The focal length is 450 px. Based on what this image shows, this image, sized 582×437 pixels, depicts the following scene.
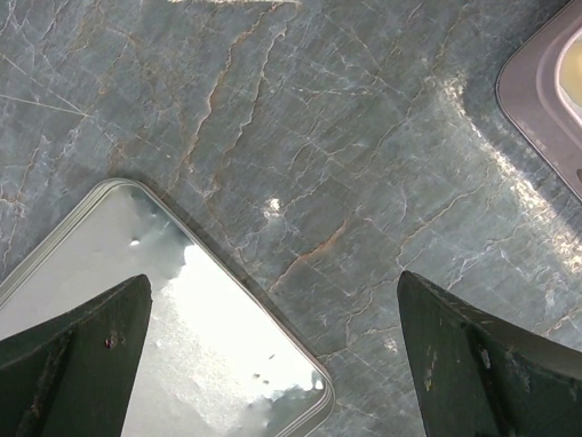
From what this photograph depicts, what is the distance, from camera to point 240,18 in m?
0.229

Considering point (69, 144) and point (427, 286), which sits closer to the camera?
point (427, 286)

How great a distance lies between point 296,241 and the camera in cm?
24.9

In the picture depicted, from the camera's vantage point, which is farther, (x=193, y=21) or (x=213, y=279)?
(x=213, y=279)

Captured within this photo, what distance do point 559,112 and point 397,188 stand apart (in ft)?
0.272

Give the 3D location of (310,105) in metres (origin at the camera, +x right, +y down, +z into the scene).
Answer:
(0.010, -0.058, 0.235)

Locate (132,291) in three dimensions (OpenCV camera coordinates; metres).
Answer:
(-0.046, 0.021, 0.128)

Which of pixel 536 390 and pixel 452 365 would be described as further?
pixel 452 365

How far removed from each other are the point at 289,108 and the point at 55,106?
0.130 m

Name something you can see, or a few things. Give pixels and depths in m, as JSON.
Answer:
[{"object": "silver lid", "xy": [192, 342], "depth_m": 0.262}]

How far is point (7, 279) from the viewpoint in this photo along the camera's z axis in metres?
0.259

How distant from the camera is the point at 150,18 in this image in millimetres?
232

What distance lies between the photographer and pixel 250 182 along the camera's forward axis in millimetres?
244

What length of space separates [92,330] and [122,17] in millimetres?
191

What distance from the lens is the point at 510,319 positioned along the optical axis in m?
0.249

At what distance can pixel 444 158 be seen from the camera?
23.5 cm

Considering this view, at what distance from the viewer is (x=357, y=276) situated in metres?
0.250

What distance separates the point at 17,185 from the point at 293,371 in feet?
0.634
